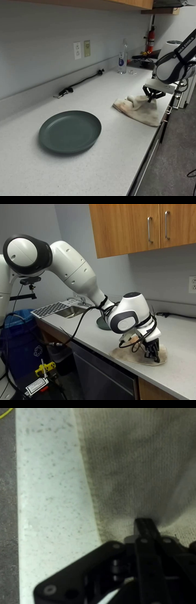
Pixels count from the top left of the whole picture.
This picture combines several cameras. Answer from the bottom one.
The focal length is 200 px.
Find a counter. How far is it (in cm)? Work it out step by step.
Position in the image: (53, 489)
Edges: (18, 506), (91, 504)
Size in the image = √((91 - 18)² + (506 - 504)²) = 73 px
Actual size ≈ 5.1 cm
Depth = focal length × actual size / size in the image = 200 × 5.1 / 73 = 14.0 cm
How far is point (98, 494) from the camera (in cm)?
14.7
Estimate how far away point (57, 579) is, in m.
0.092
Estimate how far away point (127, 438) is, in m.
0.131
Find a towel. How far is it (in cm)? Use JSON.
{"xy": [126, 468], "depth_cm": 14.1}
